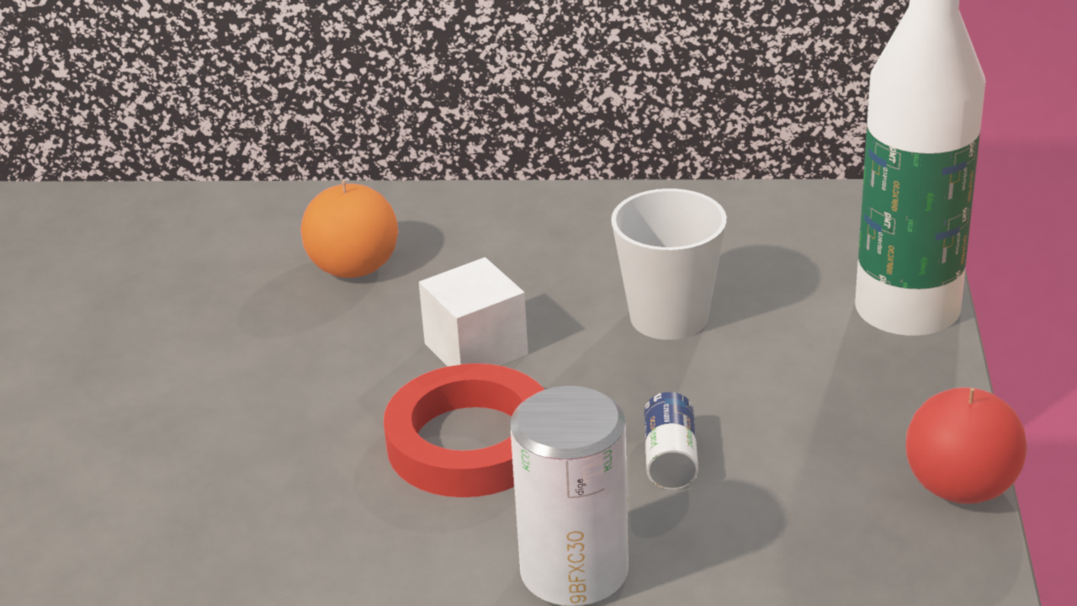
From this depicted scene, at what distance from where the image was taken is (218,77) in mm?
1814

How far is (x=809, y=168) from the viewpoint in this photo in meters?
1.827

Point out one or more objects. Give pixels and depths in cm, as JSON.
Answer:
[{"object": "cup", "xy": [669, 274], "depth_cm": 125.6}, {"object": "can", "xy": [570, 495], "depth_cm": 102.4}]

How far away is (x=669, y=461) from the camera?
3.771 ft

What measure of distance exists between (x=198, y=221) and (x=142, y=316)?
0.437 feet

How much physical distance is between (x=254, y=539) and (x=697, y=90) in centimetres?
81.1

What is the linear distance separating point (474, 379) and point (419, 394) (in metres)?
0.040

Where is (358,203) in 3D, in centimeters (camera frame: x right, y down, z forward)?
(-13.5, -7.4, 134.7)

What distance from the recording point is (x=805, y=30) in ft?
5.709

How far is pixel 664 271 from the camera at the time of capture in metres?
1.254

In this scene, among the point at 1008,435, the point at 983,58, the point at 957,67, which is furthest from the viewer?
the point at 983,58

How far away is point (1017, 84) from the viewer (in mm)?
2980

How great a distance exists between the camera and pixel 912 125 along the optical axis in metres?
1.196

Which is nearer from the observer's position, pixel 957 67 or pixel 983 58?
pixel 957 67

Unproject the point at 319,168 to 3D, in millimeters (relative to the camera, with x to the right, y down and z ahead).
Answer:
(-227, -139, 1867)

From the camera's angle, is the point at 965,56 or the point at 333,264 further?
the point at 333,264

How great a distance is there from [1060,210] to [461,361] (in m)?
1.631

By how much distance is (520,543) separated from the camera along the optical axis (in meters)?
1.075
